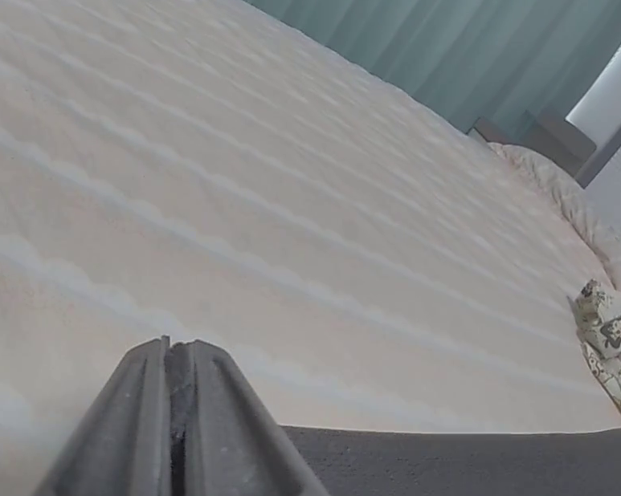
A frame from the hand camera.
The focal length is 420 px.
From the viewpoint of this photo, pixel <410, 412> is 31.0 centimetres away.
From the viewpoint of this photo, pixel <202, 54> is 52.3 centimetres away.
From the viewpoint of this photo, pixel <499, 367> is 43.3 centimetres away.
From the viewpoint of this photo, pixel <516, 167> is 141.3 centimetres away.
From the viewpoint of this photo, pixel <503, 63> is 161.8 centimetres away.
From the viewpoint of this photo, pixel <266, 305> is 28.8 centimetres away.
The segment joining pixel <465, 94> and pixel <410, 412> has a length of 165.7 centimetres.
